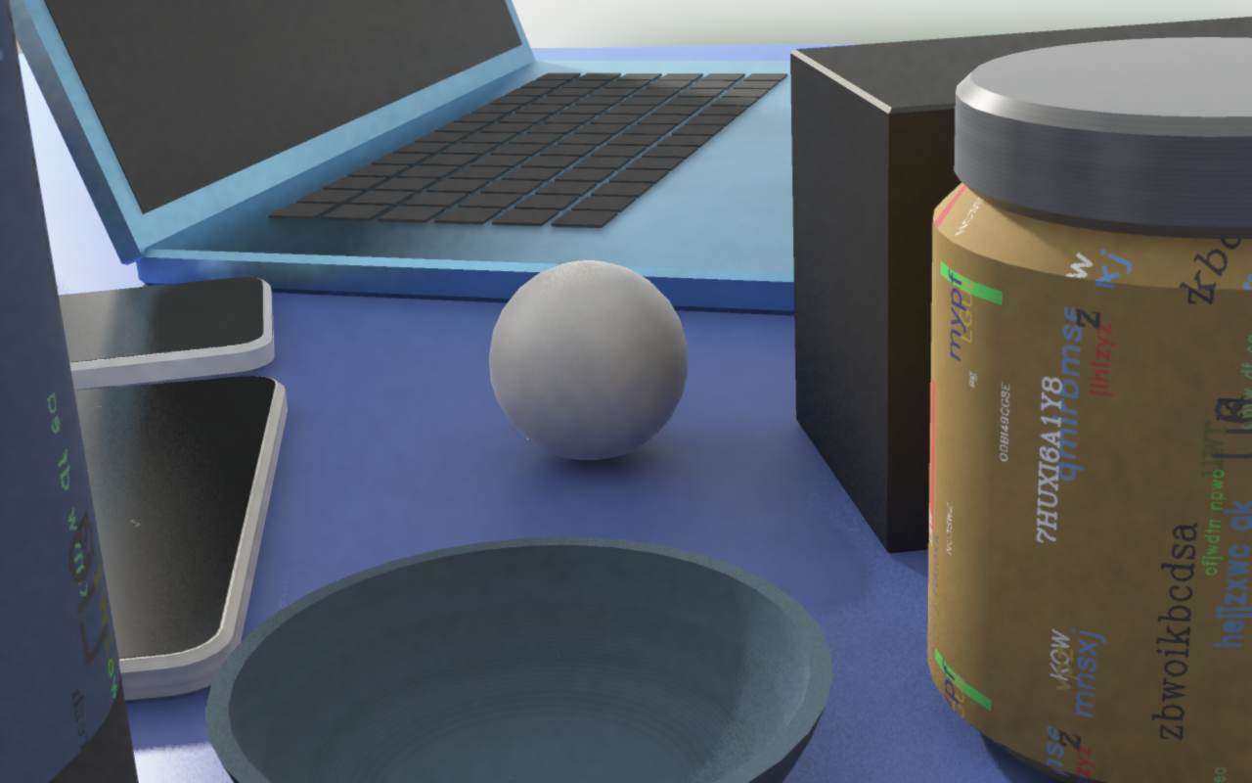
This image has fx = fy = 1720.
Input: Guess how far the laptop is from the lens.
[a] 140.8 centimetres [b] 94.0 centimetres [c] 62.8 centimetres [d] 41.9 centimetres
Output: c
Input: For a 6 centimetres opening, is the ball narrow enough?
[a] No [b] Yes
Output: b
